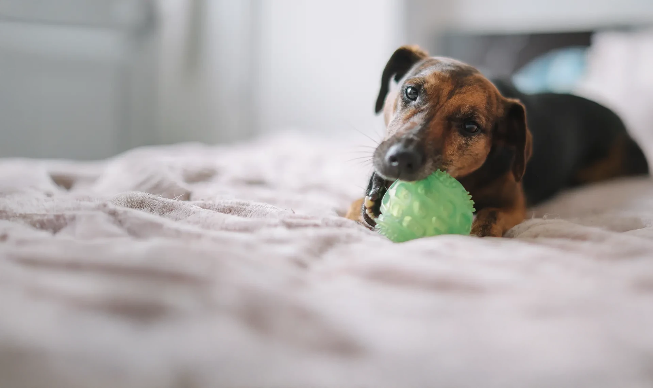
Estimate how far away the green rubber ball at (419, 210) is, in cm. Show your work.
Endpoints: (379, 209), (475, 210)
True span ≈ 6.6 cm
Apparent span = √((475 - 379)² + (210 - 209)²) = 96 px
Focal length ≈ 790 px
Distance = focal length · true span / apparent span = 790 · 6.6 / 96 = 54.3 cm
